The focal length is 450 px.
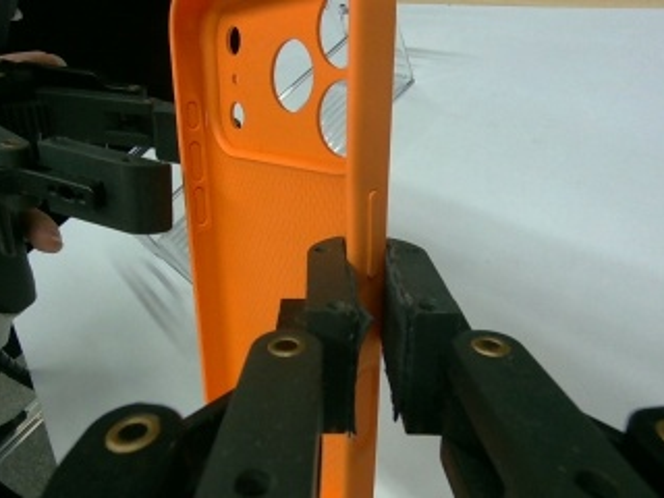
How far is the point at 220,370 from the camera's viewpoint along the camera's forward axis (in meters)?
0.16

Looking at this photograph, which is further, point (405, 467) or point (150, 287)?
point (150, 287)

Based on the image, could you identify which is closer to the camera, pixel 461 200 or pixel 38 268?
pixel 461 200

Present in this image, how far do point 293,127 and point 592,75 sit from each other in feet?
0.95

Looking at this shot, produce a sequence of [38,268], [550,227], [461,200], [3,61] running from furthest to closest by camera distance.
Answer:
[38,268] → [461,200] → [550,227] → [3,61]

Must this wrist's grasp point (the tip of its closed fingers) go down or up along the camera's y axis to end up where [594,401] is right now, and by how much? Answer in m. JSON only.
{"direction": "down", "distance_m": 0.058}

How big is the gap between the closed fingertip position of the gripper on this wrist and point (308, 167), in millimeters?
31

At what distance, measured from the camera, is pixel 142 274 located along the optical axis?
369 millimetres

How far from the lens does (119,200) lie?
0.13m

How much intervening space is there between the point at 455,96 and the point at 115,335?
31.8 centimetres

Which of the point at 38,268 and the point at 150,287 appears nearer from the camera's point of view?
the point at 150,287

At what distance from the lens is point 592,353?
20.1 centimetres

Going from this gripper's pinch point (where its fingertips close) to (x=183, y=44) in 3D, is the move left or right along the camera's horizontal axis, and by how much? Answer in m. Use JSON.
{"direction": "left", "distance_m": 0.044}

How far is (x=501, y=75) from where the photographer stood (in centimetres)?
34.3

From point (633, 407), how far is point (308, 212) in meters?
0.17

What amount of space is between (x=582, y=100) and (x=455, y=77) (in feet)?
0.34

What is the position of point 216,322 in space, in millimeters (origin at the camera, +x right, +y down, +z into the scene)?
(-37, 24, 146)

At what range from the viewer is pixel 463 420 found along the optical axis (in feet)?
0.22

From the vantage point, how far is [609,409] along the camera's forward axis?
18.6 centimetres

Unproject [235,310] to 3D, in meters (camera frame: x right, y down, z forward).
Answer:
(-0.030, 0.019, 0.138)

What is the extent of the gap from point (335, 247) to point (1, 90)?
166mm

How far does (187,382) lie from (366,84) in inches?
10.11

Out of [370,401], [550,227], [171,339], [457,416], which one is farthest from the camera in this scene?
[171,339]

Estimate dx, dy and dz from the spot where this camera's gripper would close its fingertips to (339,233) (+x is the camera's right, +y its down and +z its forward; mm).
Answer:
(-6, -10, -17)

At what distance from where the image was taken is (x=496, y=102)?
32.6 cm

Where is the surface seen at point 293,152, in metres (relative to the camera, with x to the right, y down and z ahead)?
(-0.008, -0.021, 0.099)

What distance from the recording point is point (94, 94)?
0.18 meters
